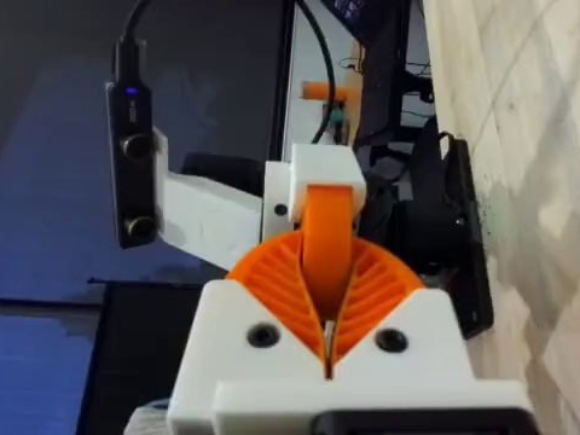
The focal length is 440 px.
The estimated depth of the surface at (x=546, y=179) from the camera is 12 inches.
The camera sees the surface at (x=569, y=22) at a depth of 11 inches.
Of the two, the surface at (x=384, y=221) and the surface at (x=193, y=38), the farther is the surface at (x=193, y=38).
